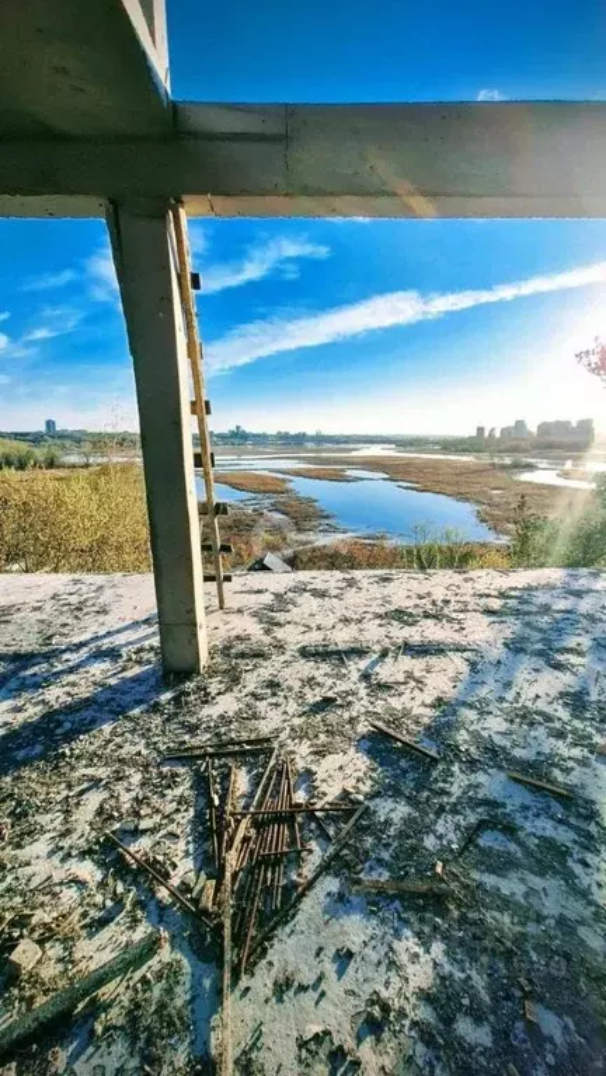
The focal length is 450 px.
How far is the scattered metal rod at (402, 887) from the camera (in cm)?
147.1
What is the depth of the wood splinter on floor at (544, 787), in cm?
192.4
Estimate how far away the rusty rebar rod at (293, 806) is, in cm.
190.0
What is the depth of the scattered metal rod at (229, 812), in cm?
179.9
